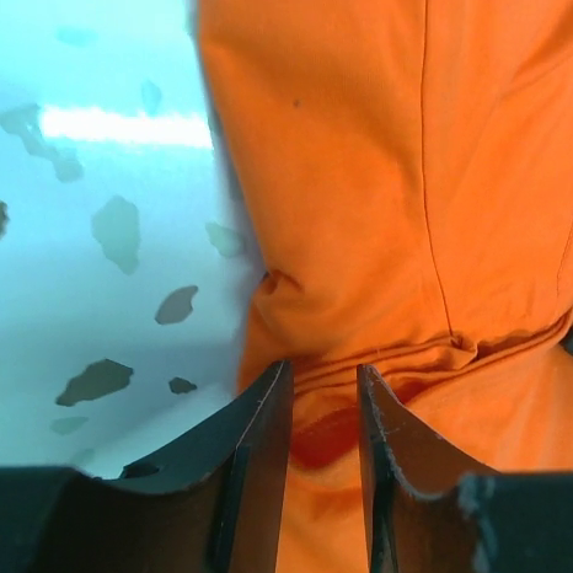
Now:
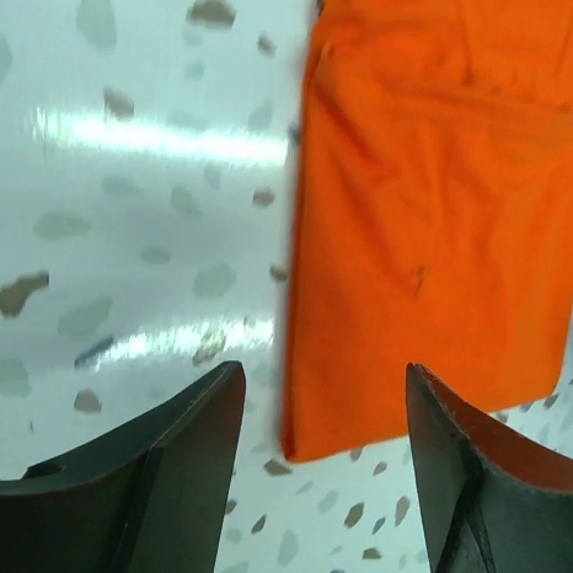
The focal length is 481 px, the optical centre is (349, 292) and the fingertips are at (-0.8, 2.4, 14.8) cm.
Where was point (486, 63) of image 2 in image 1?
[472, 312]
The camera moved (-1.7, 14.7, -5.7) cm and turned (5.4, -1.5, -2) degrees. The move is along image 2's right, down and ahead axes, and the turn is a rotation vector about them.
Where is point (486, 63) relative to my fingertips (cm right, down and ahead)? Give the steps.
In image 1: (472, 312)
Lens distortion: small
With the camera's turn undone = (472, 312) rotated by (-5.4, 1.5, 2) degrees = (485, 363)
Disparity in y = 363 − 63 = 300 px
Pixels from centre = 363 − 292 = 71 px
Depth = (focal length × move down − pixels from centre × move ahead) / disparity = (481 × 14.7 − 71 × (-5.7)) / 300 = (7070.7 − (-404.7)) / 300 = 7475.4 / 300 = 24.9 cm
Right of the camera = (x − centre x) × depth / focal length = (486 − 349) × 24.9 / 481 = 7.1 cm
Down from the camera = (y − centre y) × depth / focal length = (63 − 292) × 24.9 / 481 = -11.9 cm
Offset = (right, down, depth) − fingertips = (7.1, -11.9, 24.9) − (-0.8, 2.4, 14.8) = (7.9, -14.3, 10.1) cm
Would the fingertips close on that exact spot? no
